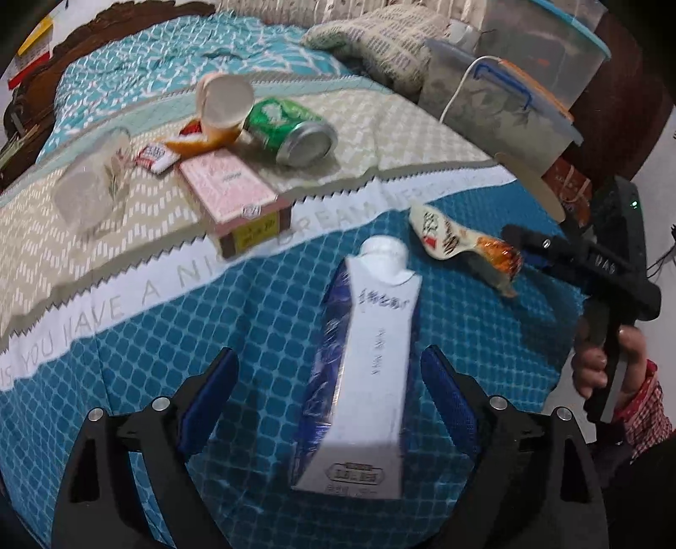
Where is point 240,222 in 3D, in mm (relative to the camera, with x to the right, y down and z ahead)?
(-61, -40, 163)

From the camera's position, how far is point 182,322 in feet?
0.476

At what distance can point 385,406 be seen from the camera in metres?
0.097

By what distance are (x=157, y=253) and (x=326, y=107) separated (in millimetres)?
354

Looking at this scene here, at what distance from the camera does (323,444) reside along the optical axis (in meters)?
0.089

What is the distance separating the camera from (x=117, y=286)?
14.5 cm

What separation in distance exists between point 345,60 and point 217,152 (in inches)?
27.79

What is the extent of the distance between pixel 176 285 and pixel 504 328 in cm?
26.4

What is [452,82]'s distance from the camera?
0.457 metres

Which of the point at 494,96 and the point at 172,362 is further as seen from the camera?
the point at 494,96

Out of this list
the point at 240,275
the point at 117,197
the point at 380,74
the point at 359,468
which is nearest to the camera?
the point at 359,468

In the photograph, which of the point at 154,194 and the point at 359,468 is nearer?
the point at 359,468

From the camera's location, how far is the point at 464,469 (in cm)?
12.1

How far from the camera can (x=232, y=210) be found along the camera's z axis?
0.168 meters

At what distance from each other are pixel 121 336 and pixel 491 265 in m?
0.306

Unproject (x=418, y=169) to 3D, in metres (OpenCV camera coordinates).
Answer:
(0.108, -0.141, 0.288)

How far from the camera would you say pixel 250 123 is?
21.9cm

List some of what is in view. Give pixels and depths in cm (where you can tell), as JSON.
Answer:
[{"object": "patterned pillow", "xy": [380, 38]}, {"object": "green can", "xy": [292, 128], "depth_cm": 20.0}, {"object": "paper cup", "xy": [222, 103], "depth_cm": 17.2}, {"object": "clear plastic cup", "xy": [91, 181]}, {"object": "orange peel", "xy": [198, 141], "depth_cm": 20.2}, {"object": "pink box", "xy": [237, 198], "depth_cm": 17.6}]
